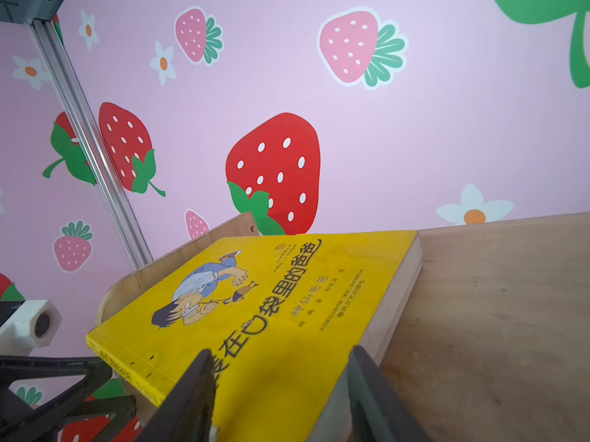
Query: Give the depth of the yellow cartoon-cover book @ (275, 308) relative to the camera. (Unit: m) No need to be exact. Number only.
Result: 0.15
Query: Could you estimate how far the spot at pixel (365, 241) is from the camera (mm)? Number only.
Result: 191
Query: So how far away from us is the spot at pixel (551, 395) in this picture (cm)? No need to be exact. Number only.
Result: 10
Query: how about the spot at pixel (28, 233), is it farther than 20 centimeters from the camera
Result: Yes
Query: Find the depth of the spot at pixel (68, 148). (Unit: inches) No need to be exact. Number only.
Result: 22
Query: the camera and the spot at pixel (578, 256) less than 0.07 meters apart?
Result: No
